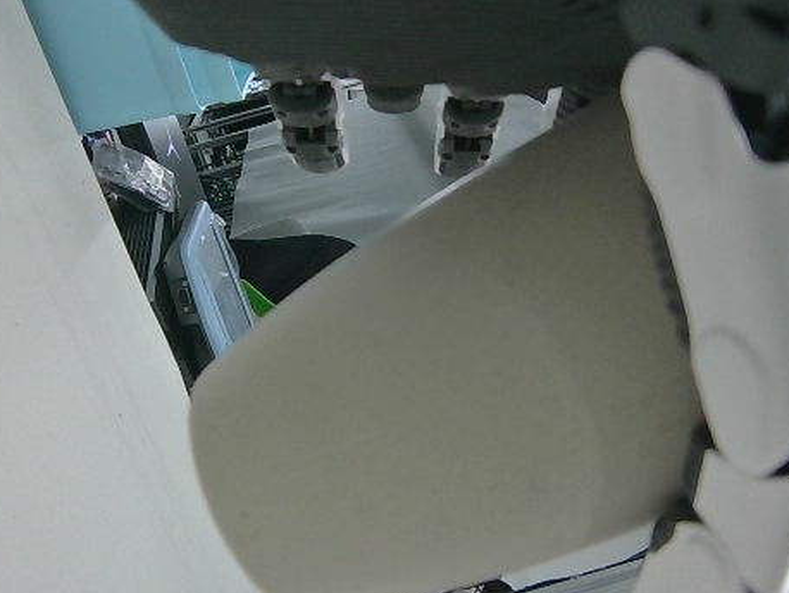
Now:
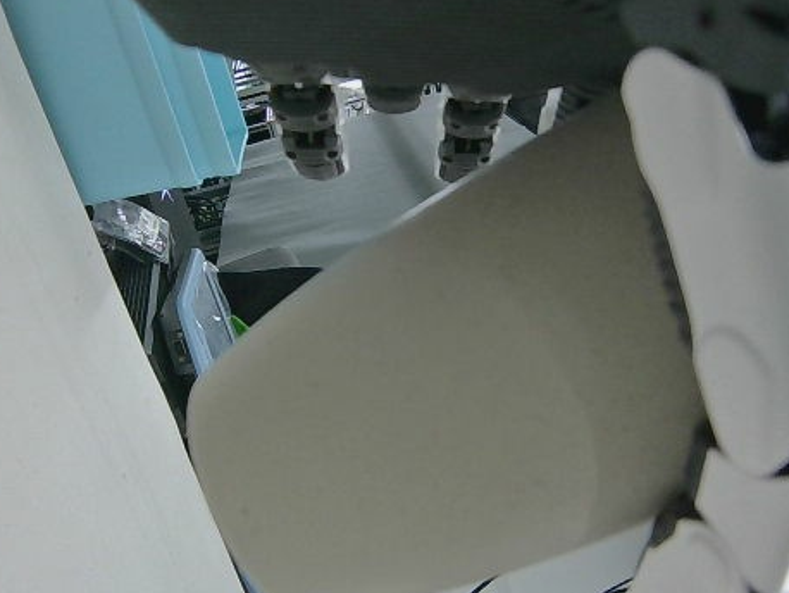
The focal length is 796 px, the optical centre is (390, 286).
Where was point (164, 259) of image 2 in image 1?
[168, 208]
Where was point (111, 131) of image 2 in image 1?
[105, 51]
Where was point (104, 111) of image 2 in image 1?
[97, 28]
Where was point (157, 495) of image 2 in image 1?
[158, 440]
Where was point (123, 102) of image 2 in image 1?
[117, 18]
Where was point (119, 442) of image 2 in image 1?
[115, 379]
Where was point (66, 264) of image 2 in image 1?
[56, 187]
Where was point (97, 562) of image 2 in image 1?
[88, 500]
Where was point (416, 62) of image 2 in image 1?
on the gripper
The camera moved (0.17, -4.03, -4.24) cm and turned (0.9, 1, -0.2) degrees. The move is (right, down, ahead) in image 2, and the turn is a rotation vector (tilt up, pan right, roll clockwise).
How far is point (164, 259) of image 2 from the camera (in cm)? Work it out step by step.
In image 1: (168, 208)
Lens distortion: small
With the camera's turn undone = (168, 208) rotated by (-0.9, -1, 0.2) degrees = (154, 219)
Parallax in y = 219 − 259 = -40 px
Pixels from centre = 219 − 286 = -67 px
Depth = (focal length × move down − pixels from centre × move ahead) ÷ parallax = (796 × (-4.03) − (-67) × (-4.24)) ÷ (-40) = (-3207.88 − 284.08) ÷ (-40) = -3491.96 ÷ (-40) = 87.3 cm
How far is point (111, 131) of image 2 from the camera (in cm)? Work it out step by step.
In image 1: (105, 51)
Lens distortion: small
With the camera's turn undone = (105, 51) rotated by (-0.9, -1, 0.2) degrees = (91, 62)
Parallax in y = 62 − 131 = -69 px
Pixels from centre = 62 − 286 = -224 px
Depth = (focal length × move down − pixels from centre × move ahead) ÷ parallax = (796 × (-4.03) − (-224) × (-4.24)) ÷ (-69) = (-3207.88 − 949.76) ÷ (-69) = -4157.64 ÷ (-69) = 60.3 cm
